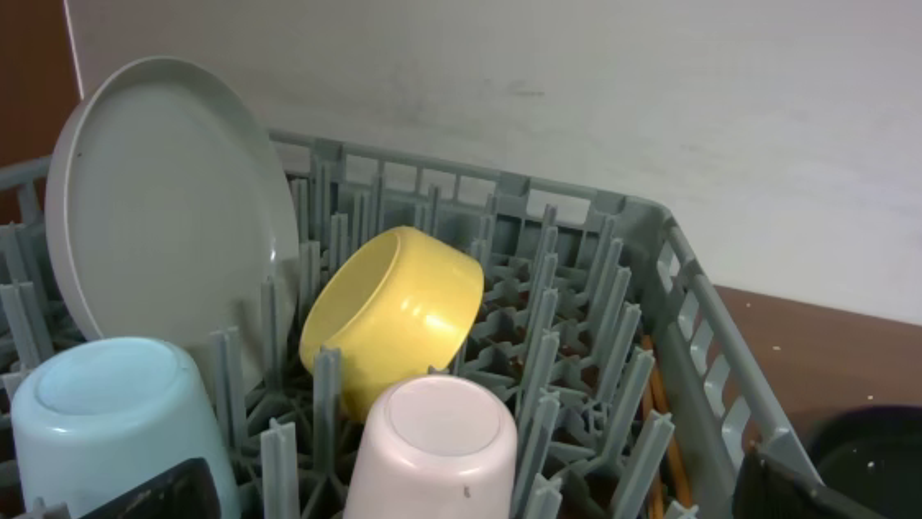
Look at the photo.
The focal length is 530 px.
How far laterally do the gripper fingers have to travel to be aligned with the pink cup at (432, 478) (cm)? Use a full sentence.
The horizontal offset in the image from the tool tip to the pink cup at (432, 478) is 1.6 centimeters left.
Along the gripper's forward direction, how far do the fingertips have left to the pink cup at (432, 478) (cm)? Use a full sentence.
The fingertips would draw level with the pink cup at (432, 478) after a forward move of 6.3 centimeters.
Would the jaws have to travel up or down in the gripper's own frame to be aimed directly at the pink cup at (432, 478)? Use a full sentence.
In the gripper frame, pointing straight at the pink cup at (432, 478) requires the gripper to move down.
